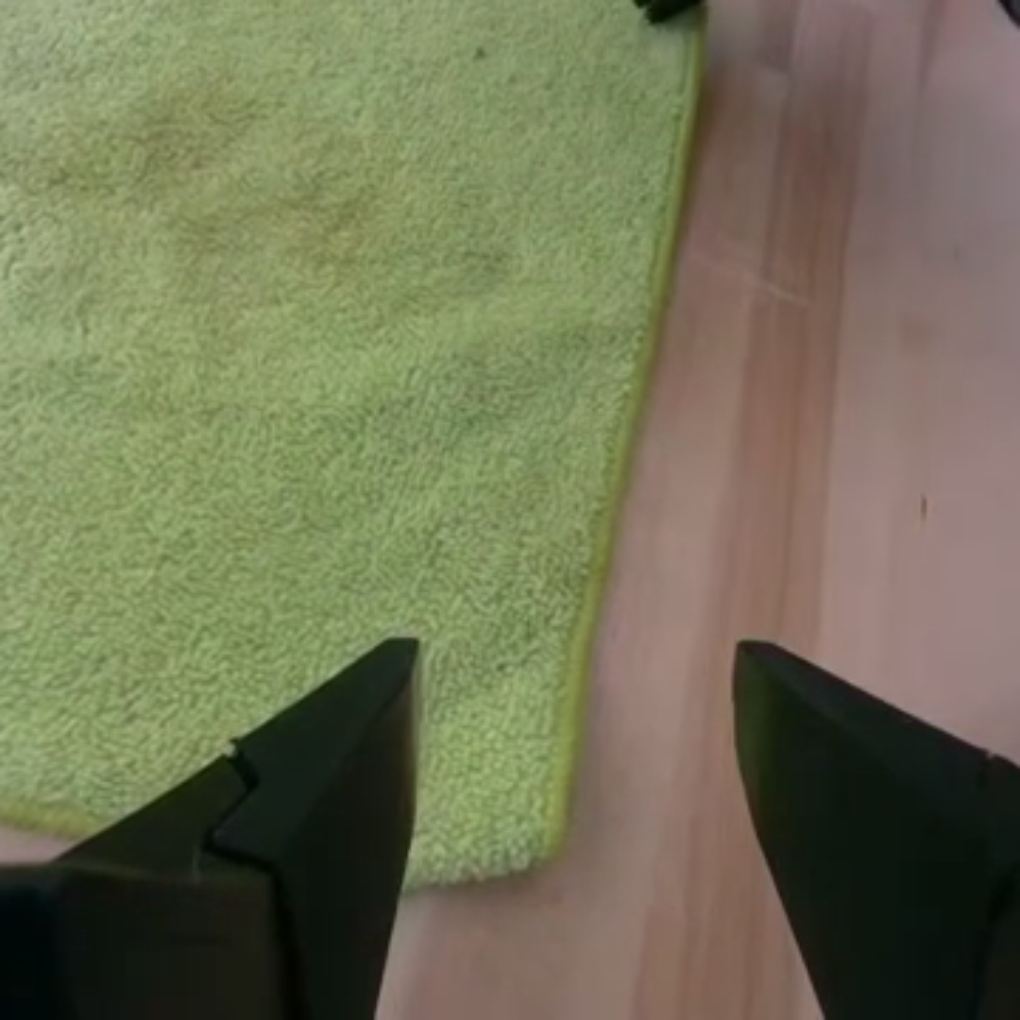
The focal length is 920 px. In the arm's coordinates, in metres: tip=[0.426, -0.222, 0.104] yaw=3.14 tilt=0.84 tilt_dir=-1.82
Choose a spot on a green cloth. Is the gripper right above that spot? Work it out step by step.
Green cloth: pixel (120, 301)
Going straight down, the gripper lands at: (434, 799)
Offset right in the picture ≈ -0.078 m
Offset up in the picture ≈ 0.109 m
Picture right, in the arm's axes = (cos(yaw), sin(yaw)) = (cos(3.14), sin(3.14)) = (-1.000, 0.002)
Picture up, in the arm's axes = (-sin(yaw), cos(yaw)) = (-0.002, -1.000)
Move = offset right × picture right + offset up × picture up = -0.078 × (-1.000, 0.002) + 0.109 × (-0.002, -1.000) = (0.078, -0.109) m
Goal = tip + move = (0.426, -0.222) + (0.078, -0.109) = (0.504, -0.331) m
Distance to move = √(0.078² + (-0.109)²) = 0.134 m
Lined up (within 0.02 m)? 0.134 ≥ 0.02, so no
